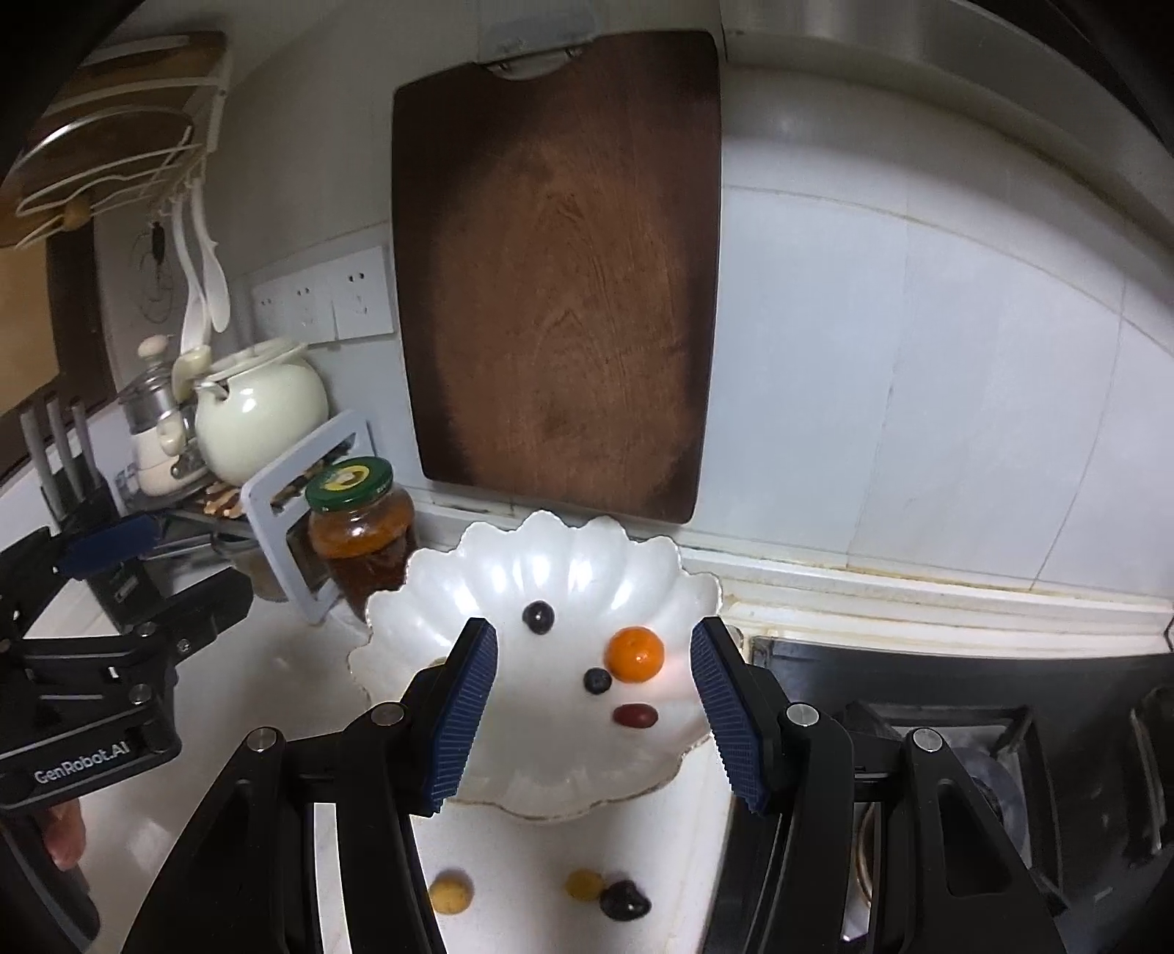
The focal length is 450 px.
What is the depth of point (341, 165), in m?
0.30
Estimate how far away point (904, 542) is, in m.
0.35
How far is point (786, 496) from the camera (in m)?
0.37
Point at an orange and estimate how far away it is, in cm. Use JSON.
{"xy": [633, 657], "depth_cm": 32.5}
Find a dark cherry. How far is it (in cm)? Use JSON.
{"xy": [540, 614], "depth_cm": 37.5}
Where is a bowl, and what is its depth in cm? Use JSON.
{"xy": [548, 756], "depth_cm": 28.4}
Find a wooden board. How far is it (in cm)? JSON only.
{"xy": [556, 210], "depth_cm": 27.0}
